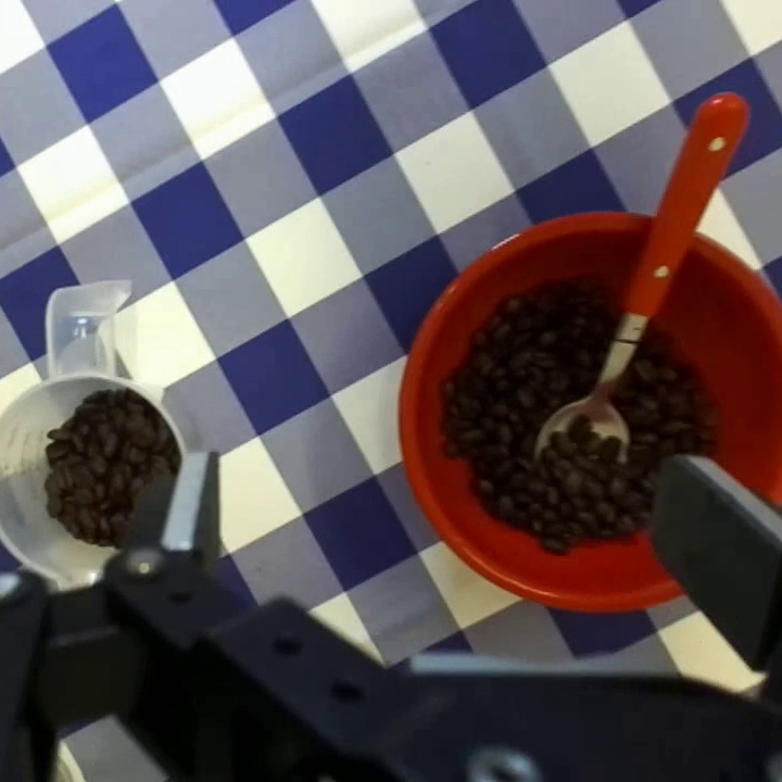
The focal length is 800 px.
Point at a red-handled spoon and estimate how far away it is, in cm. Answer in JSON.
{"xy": [686, 194], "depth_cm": 29.6}
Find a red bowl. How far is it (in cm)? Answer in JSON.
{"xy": [756, 380], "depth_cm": 33.2}
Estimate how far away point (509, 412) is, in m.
0.364
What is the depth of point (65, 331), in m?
0.391
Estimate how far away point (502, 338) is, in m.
0.364
